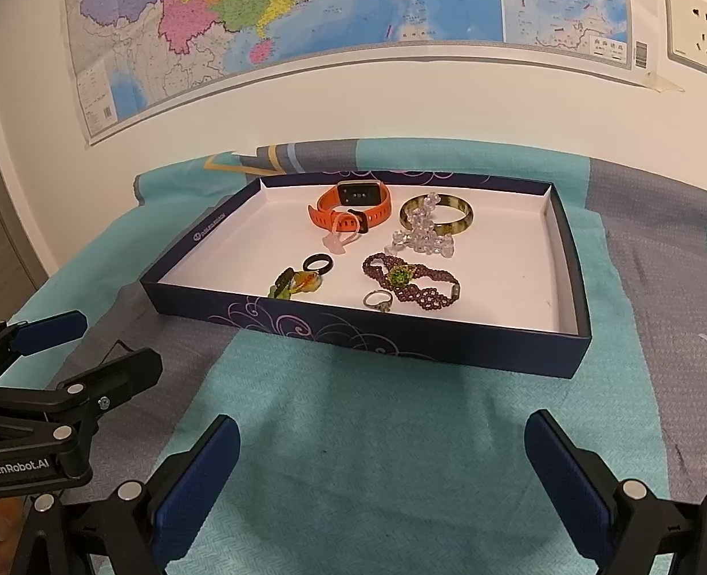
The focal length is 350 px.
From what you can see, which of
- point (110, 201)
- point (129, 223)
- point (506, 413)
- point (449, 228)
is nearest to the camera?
point (506, 413)

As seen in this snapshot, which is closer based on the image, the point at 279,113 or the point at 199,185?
the point at 279,113

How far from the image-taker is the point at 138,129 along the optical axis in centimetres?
49.2

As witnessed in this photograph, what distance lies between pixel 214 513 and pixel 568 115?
424mm

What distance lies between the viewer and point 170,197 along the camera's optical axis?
50.5cm

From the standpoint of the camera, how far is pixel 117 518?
5.0 centimetres

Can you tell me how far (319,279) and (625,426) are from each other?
207 mm

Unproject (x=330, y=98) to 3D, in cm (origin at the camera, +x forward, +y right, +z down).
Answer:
(36.9, -3.1, -22.1)

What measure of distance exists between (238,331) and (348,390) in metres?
0.091

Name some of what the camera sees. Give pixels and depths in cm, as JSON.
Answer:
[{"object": "tray", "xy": [379, 333], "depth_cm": 17.6}]

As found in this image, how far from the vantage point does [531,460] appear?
94 mm

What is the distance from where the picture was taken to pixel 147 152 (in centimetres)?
51.9

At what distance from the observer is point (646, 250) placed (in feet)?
0.713

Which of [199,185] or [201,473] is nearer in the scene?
[201,473]

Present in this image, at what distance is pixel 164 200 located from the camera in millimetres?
498

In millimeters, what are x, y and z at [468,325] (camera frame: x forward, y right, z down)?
(152, 52, 17)

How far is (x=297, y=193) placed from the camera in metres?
0.358

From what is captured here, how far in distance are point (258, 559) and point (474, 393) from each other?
12.6cm
